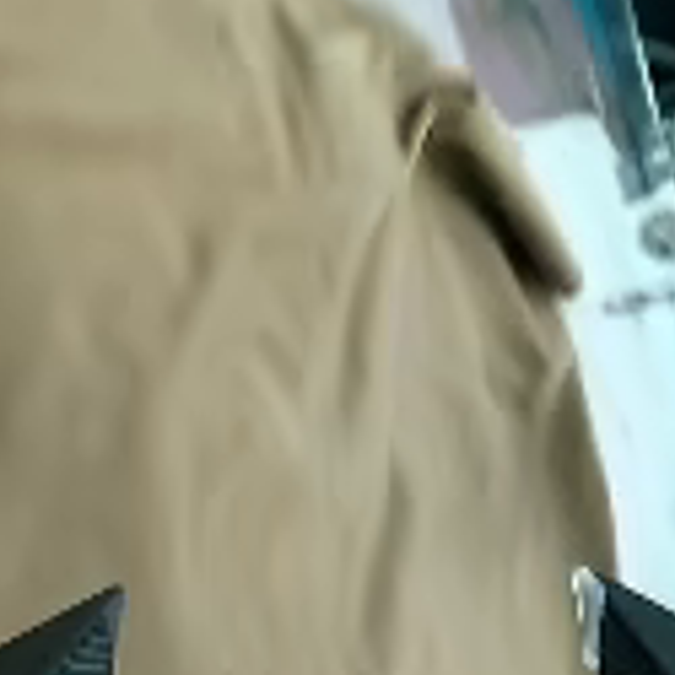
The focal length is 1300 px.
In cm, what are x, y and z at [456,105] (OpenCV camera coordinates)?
(6.2, -12.0, 68.3)

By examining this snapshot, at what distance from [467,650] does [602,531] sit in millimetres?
199

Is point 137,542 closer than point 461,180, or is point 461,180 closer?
point 137,542

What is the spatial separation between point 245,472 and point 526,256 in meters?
0.329

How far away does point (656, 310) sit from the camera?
0.975 meters

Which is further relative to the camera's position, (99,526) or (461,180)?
(461,180)

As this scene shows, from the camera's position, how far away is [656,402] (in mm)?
940

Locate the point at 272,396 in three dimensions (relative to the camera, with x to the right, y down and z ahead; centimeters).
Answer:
(-2.5, 2.3, 49.3)

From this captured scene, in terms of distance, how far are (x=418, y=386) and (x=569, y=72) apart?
1.268ft

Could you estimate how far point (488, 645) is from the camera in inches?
24.41

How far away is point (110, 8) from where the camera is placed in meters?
0.456

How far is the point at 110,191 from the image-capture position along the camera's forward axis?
1.428ft

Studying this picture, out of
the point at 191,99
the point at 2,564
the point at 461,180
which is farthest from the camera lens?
the point at 461,180

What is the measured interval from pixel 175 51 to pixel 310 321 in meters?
0.118

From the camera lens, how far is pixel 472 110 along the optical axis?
2.261ft

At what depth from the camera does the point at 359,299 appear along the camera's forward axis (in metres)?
0.563

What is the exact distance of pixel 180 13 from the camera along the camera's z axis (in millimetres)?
493

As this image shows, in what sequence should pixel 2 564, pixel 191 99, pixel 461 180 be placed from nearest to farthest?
pixel 2 564, pixel 191 99, pixel 461 180

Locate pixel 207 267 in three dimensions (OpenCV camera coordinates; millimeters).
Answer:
(-47, -25, 473)

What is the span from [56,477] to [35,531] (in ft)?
0.063

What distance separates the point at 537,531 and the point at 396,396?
15.9cm

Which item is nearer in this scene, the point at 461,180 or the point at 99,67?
the point at 99,67

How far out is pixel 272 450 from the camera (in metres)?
0.484
